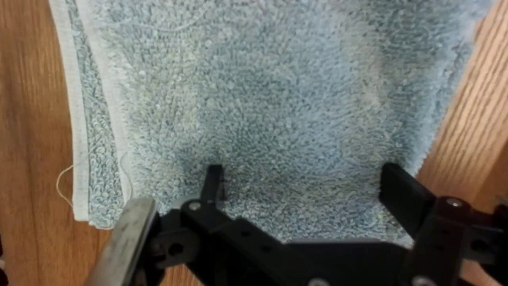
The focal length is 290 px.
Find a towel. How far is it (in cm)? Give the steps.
Position in the image: (291, 90)
Endpoints: (72, 120), (441, 120)
Span in the image = 441 - 72 = 369 px
Physical span ≈ 19.4 cm
Distance = focal length · physical span / span in the image = 290 · 19.4 / 369 = 15.2 cm
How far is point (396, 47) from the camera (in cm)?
13.9
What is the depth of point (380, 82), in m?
0.145
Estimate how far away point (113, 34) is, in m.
0.138
